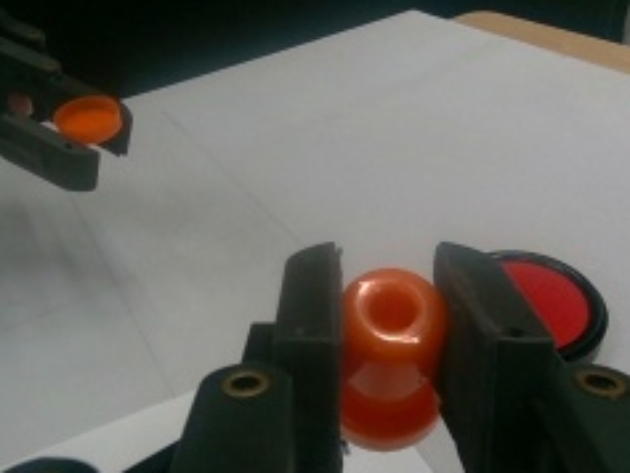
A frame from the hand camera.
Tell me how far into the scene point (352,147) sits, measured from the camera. Around 39 cm
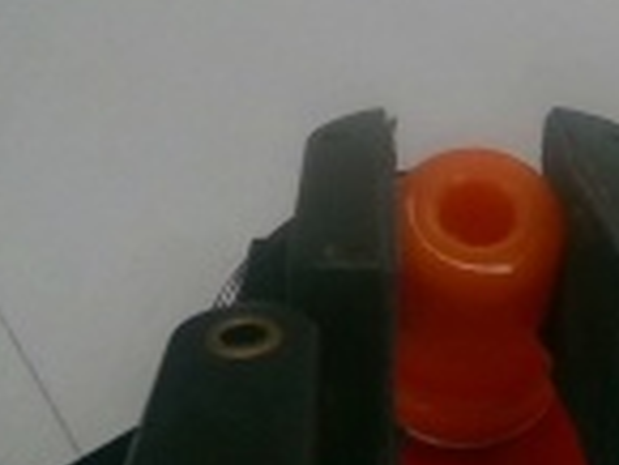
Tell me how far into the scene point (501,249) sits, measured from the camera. Around 9 cm
